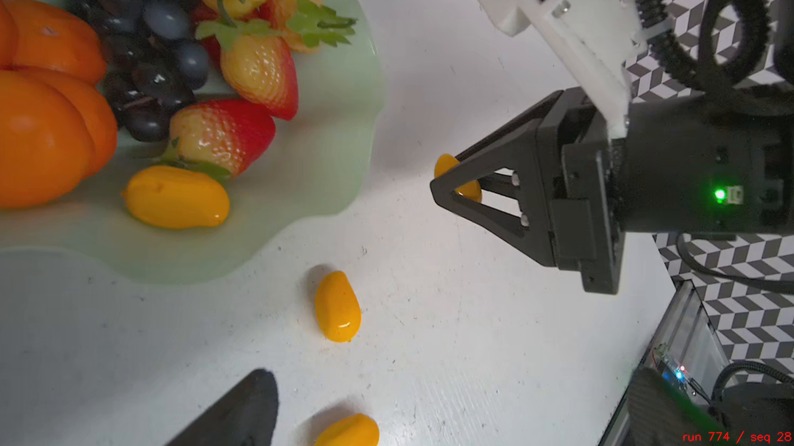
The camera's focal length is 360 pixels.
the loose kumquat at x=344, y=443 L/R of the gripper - left
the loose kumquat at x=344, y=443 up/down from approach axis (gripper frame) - down 123 millimeters
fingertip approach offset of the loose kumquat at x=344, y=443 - 50 millimeters
